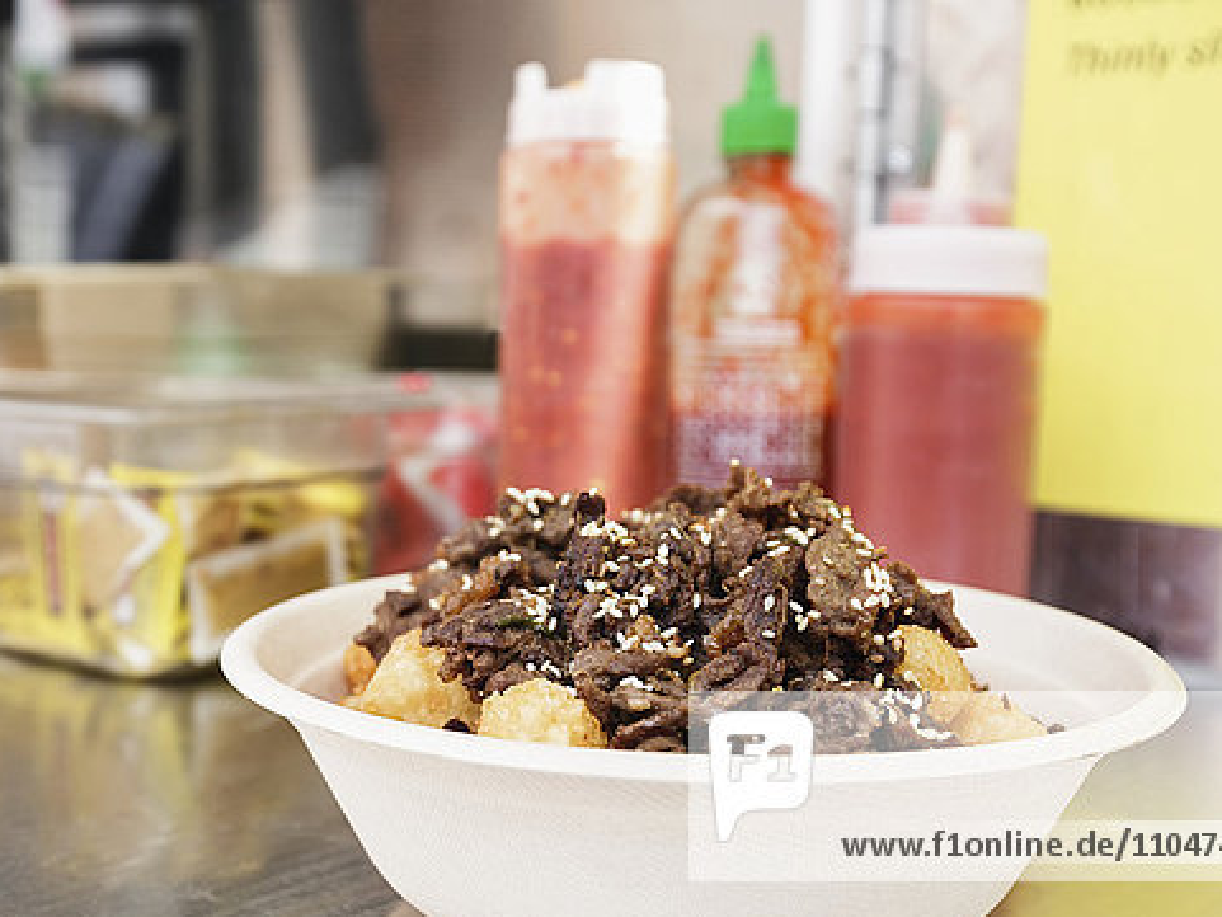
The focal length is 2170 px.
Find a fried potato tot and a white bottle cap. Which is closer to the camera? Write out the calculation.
Fried potato tot: pixel (542, 715), depth ~ 48.3 cm
White bottle cap: pixel (951, 260), depth ~ 66.1 cm
Compare the depths: 48.3 < 66.1
Answer: fried potato tot
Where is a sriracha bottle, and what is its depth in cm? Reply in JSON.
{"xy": [755, 303], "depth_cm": 70.3}
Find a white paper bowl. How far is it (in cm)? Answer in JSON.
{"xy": [626, 814], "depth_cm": 45.1}
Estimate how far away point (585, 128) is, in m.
0.692
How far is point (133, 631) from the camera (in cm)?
72.6
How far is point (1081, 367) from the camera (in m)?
0.750
